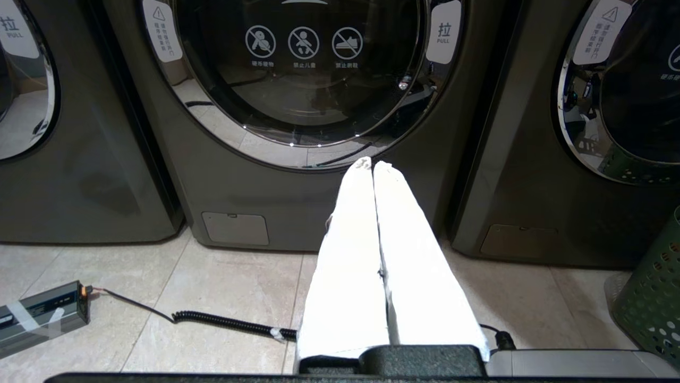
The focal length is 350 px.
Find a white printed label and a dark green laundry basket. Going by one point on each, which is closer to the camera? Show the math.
White printed label: at (608, 20), depth ≈ 54.2 cm
Dark green laundry basket: at (645, 307), depth ≈ 72.5 cm
Compare the depths: 54.2 < 72.5
Closer to the camera: white printed label
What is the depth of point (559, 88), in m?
0.618
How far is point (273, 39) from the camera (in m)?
0.600
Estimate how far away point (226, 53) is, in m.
0.618
